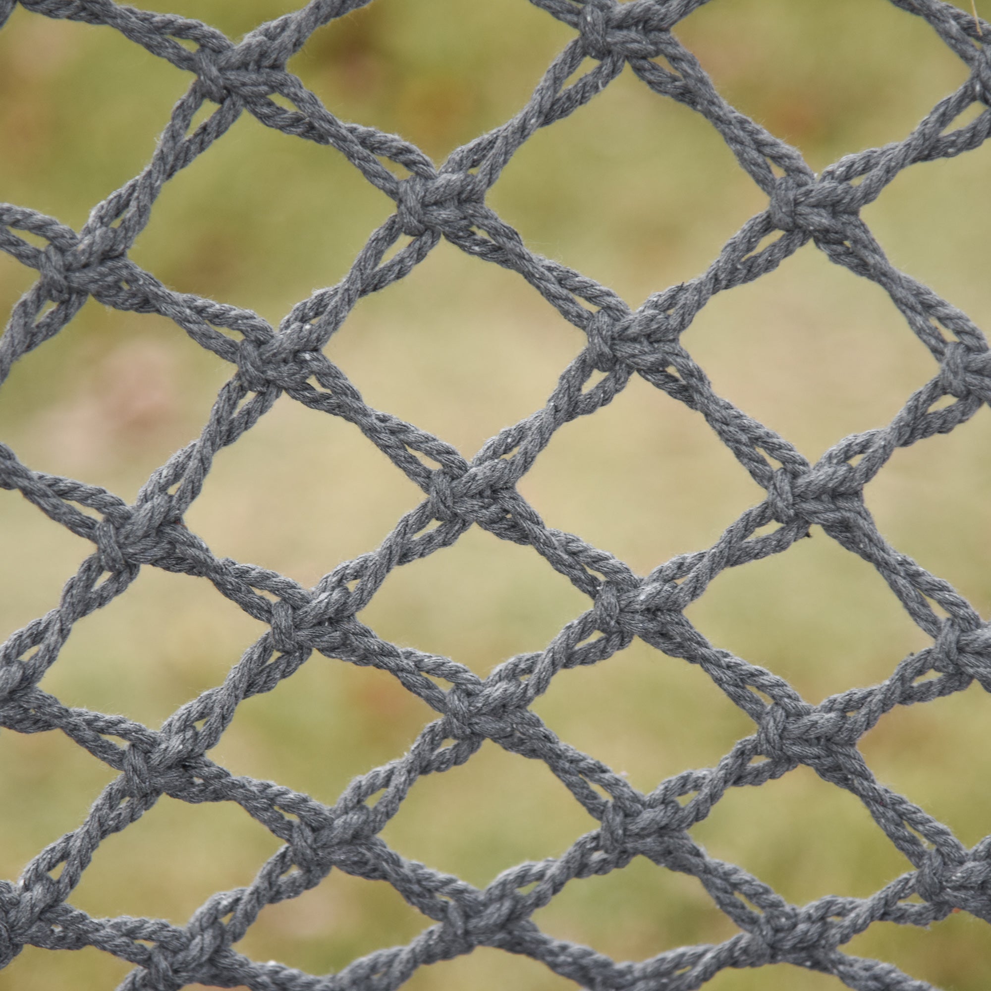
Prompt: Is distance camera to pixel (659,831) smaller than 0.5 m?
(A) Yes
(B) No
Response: (A)

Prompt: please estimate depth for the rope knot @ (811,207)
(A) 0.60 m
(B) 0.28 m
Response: (B)

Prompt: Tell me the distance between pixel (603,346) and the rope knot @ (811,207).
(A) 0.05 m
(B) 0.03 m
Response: (A)

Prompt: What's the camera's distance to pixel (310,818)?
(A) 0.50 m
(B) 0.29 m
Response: (B)

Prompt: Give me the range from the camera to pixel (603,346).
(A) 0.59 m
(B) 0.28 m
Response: (B)

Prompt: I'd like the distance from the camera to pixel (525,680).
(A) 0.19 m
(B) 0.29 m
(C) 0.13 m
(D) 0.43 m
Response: (B)

